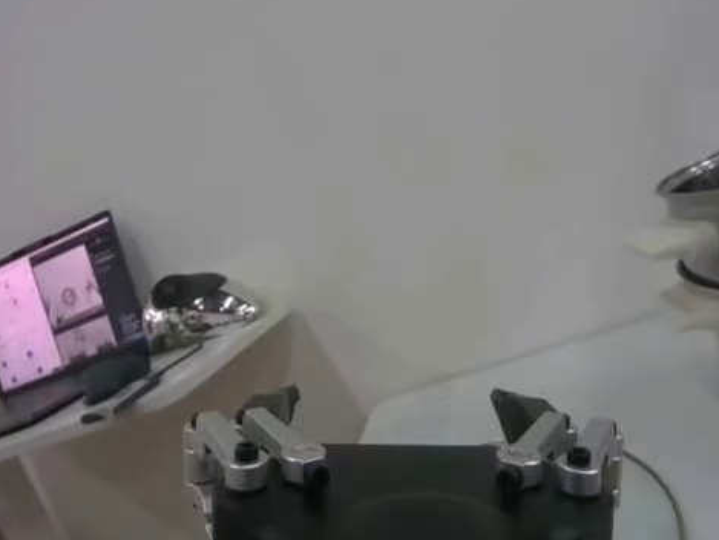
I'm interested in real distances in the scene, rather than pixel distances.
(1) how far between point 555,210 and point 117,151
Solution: Roughly 721 millimeters in a straight line.
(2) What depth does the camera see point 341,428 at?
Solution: That's 867 millimeters.
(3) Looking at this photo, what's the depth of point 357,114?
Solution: 756 millimeters from the camera.
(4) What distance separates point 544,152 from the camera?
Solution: Maybe 700 millimeters.
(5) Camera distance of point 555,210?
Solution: The depth is 712 millimeters.
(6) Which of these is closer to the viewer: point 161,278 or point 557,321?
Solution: That's point 557,321.
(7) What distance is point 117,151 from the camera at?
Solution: I'd say 873 millimeters.
